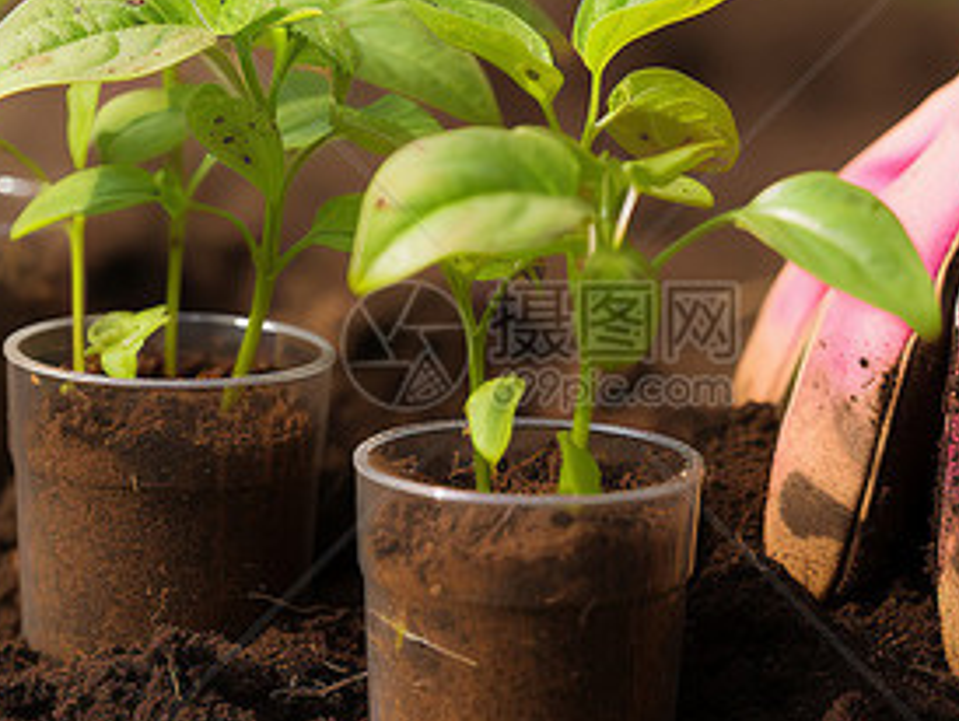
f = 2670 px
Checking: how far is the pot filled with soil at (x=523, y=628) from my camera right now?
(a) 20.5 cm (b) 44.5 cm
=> (b) 44.5 cm
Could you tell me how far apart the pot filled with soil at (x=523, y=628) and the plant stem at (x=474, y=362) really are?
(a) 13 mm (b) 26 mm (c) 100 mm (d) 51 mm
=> (d) 51 mm
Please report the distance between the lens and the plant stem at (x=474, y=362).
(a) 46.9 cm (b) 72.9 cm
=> (a) 46.9 cm
